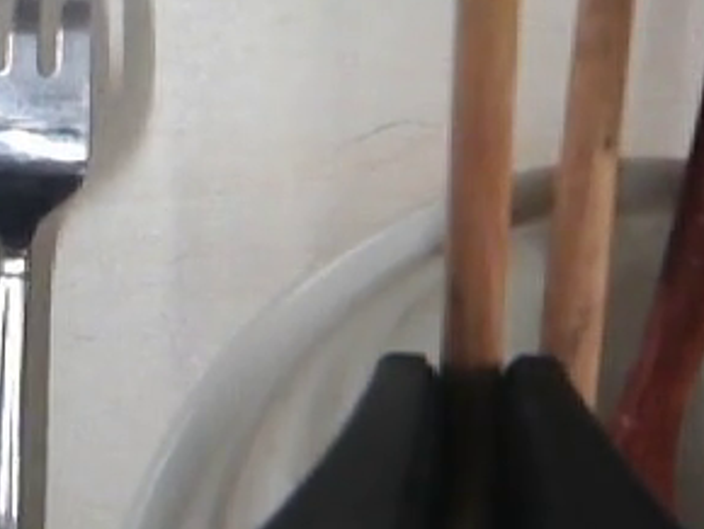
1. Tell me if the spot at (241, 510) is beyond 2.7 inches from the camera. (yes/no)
yes
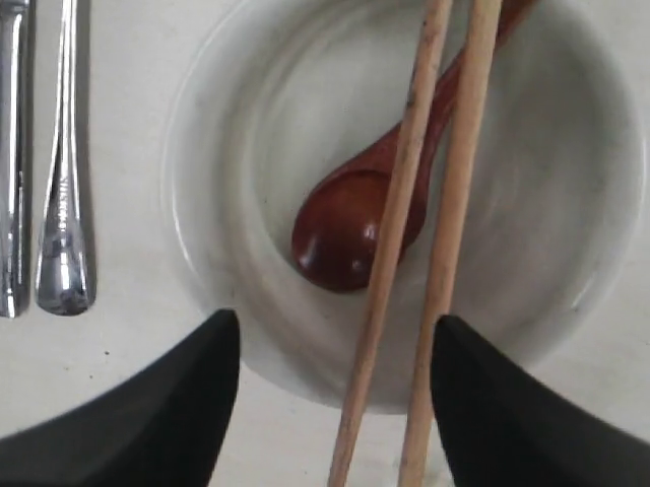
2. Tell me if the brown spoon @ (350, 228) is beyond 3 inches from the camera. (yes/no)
yes
